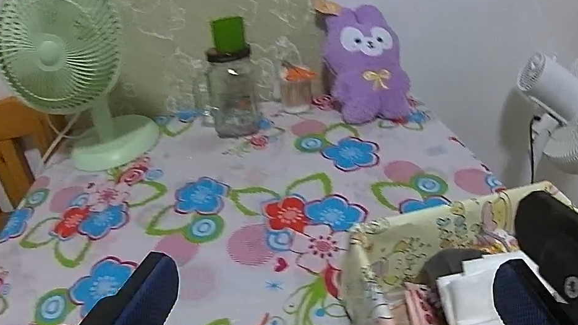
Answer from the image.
A rangefinder aimed at the green desk fan seen at 59,23 accidentally measured the purple plush bunny seen at 361,45 instead. Is the resulting reading for the green desk fan seen at 59,23 too high or too low? Answer: too high
From the camera's view, which way should the purple plush bunny seen at 361,45 be slid if it is meant to get closer to the green desk fan seen at 59,23 sideways: left or right? Answer: left
Between the green desk fan seen at 59,23 and the image centre, which has the smaller pixel x-coordinate, the object or the centre? Answer: the object
Pushing the pale yellow fabric basket seen at 389,249 leftward: does that bring it nearer the image centre? Answer: yes
